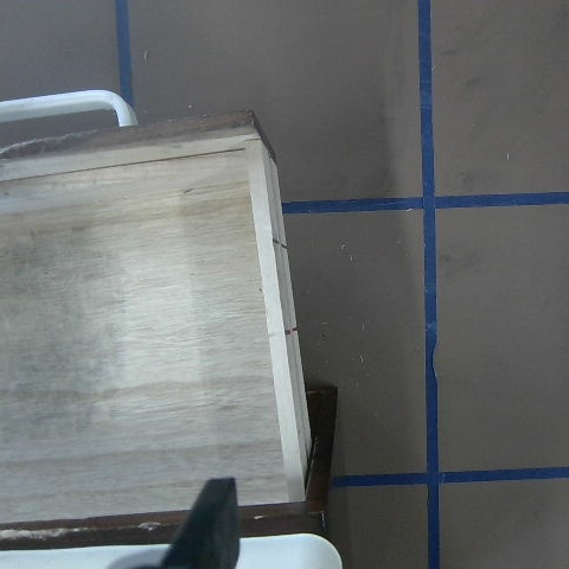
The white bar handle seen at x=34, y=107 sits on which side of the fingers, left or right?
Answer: Left.
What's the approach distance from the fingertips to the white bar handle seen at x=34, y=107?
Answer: 0.167 metres.
